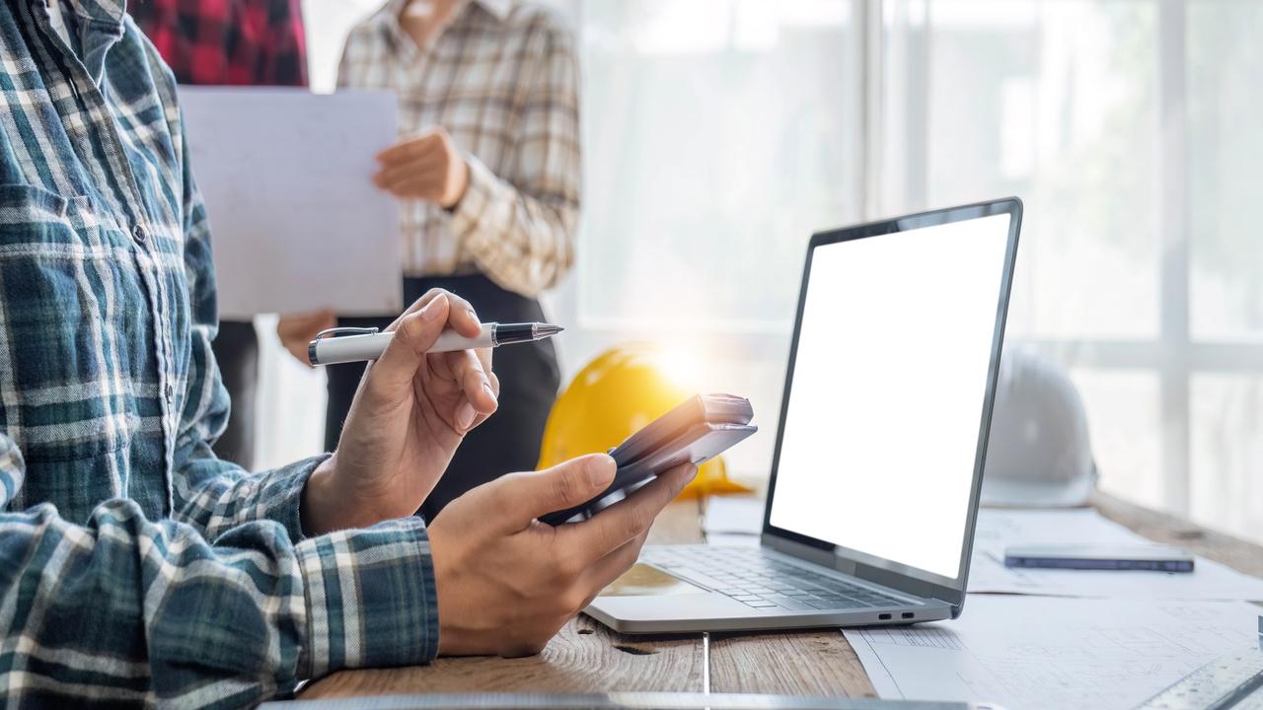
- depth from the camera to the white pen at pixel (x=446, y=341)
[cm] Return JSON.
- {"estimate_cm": 71.0}
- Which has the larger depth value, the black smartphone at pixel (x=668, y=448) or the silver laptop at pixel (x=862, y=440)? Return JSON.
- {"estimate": "silver laptop"}
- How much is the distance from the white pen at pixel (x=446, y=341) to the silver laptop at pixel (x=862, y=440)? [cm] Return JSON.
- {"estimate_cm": 25.2}
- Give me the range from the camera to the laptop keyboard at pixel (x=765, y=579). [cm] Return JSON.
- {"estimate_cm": 78.6}
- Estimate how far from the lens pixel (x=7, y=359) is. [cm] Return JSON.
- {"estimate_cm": 68.2}
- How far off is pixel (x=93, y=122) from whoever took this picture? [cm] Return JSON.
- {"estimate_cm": 76.4}
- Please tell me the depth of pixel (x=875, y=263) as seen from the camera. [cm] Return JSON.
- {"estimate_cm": 82.9}
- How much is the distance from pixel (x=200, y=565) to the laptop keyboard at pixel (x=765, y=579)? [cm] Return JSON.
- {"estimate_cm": 32.7}
